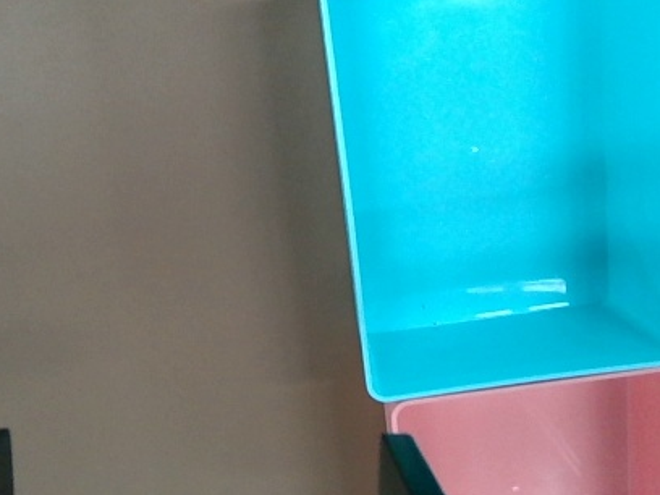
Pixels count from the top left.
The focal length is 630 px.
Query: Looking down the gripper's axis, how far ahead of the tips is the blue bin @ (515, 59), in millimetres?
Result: 353
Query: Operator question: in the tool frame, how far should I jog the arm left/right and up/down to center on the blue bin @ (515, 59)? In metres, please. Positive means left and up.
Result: (-0.232, 0.148)
